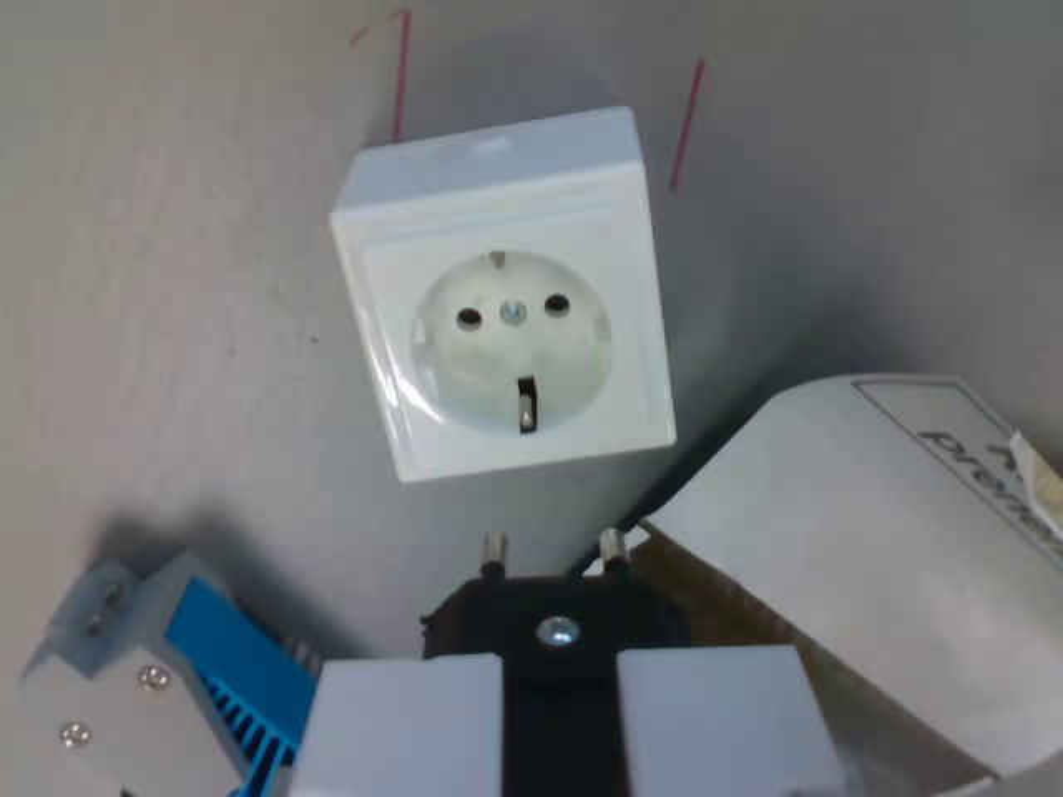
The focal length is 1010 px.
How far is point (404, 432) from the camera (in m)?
0.208
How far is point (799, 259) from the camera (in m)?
0.243
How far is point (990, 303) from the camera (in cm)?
24.9
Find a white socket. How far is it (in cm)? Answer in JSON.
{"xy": [495, 248], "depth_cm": 18.8}
